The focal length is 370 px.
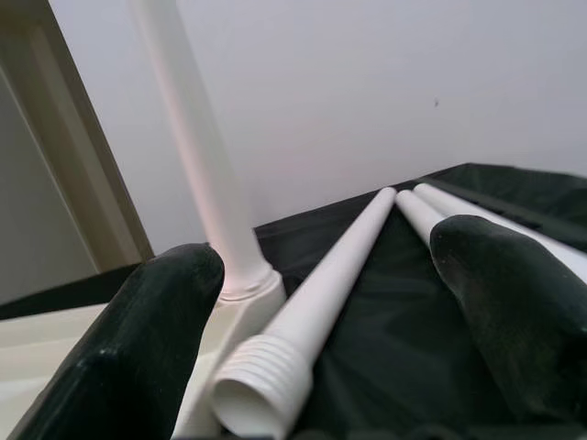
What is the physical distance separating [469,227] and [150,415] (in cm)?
7.9

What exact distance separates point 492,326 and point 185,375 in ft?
0.21

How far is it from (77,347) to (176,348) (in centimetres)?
1.9

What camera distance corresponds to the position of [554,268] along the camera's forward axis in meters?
0.07

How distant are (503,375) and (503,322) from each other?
1.2 centimetres

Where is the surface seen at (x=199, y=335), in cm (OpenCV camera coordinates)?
(-2.3, 2.9, 8.8)

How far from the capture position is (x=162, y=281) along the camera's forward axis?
0.236 feet

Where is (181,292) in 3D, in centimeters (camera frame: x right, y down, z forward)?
(-2.3, 1.6, 7.4)

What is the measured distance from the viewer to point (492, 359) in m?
0.08

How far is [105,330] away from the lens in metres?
0.06

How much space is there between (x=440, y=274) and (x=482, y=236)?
25 millimetres

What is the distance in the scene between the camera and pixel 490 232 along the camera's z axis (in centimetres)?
8.3

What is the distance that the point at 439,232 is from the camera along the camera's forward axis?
9.8 centimetres

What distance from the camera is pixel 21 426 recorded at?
0.05 meters

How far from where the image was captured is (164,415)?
0.07 m

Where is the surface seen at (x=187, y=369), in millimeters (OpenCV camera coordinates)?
(-24, 34, 81)

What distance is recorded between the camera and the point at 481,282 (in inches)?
3.00
